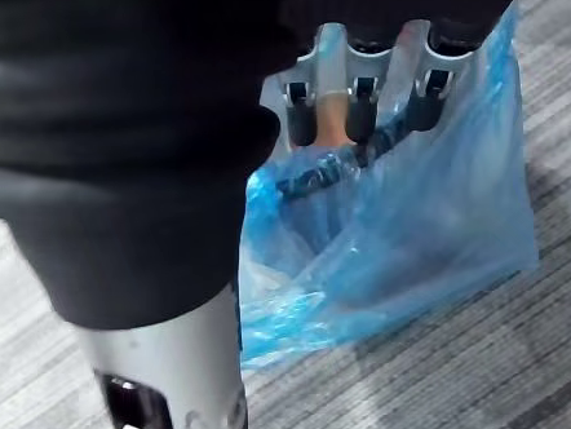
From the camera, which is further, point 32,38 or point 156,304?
point 156,304

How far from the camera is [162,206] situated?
8.2 cm

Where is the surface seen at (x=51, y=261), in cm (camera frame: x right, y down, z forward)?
(-5.0, 1.0, 8.9)

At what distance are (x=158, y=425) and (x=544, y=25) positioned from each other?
1.753 ft

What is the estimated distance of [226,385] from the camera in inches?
4.63

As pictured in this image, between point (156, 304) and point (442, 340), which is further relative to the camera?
point (442, 340)

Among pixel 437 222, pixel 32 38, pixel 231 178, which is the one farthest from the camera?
pixel 437 222

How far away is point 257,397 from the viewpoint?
380mm

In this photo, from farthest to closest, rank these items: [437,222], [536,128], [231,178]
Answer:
1. [536,128]
2. [437,222]
3. [231,178]

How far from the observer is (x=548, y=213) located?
0.337 meters

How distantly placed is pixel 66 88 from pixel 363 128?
0.536ft

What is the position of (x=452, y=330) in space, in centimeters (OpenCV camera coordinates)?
(14.6, 10.0, 33.1)

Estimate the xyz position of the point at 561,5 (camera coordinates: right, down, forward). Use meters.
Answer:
(0.324, -0.245, 0.424)

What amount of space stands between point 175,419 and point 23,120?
8.5 centimetres

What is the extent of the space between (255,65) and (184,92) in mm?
14

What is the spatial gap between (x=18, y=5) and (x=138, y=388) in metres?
0.090

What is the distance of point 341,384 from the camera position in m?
0.352

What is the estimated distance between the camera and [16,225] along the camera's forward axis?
8.4cm

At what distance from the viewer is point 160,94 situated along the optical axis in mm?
69

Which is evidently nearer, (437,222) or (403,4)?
(403,4)

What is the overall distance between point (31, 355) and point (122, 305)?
52.5 centimetres

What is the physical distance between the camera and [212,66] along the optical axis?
0.068m

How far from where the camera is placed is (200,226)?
3.50 inches
